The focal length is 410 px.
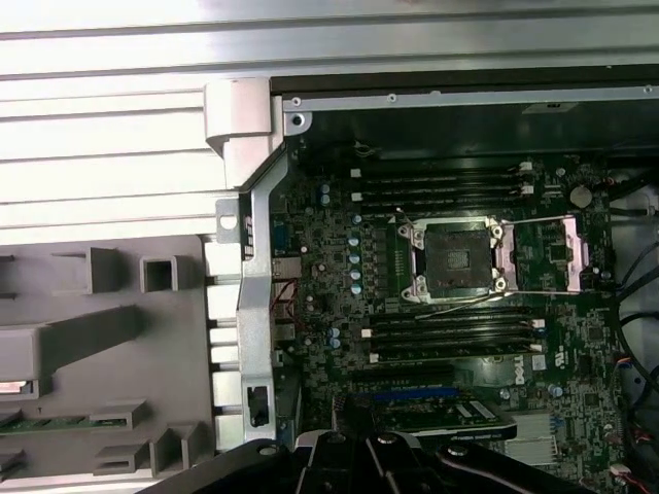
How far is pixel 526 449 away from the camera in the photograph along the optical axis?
0.351 metres

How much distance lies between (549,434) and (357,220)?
0.251 m

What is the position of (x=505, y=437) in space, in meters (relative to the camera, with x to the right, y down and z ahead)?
(0.127, 0.133, 0.290)

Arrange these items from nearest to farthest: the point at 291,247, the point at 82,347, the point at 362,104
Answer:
the point at 362,104 → the point at 82,347 → the point at 291,247

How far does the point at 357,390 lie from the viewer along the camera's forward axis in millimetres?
356

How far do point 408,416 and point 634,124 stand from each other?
10.25 inches

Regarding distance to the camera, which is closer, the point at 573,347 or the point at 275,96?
the point at 275,96

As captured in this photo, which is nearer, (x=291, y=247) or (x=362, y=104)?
(x=362, y=104)

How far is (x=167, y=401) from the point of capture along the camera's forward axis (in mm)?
366

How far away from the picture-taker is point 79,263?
367 millimetres

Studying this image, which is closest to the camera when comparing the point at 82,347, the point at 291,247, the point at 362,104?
the point at 362,104

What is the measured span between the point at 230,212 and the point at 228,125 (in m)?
0.046

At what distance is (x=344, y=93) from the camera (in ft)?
0.691

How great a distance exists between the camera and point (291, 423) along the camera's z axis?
0.249 meters

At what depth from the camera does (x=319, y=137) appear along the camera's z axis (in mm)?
283

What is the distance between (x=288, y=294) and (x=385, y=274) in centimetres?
8.7

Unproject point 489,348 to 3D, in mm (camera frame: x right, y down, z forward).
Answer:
(141, 84, 354)

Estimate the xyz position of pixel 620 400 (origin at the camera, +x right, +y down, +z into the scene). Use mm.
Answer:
(261, 132, 360)

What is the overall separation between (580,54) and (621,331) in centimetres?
25.9

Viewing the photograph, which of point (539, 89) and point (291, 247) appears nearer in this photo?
point (539, 89)

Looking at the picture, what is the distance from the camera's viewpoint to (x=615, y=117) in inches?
10.00

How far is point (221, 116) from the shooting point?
0.688 feet

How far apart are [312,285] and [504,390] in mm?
193
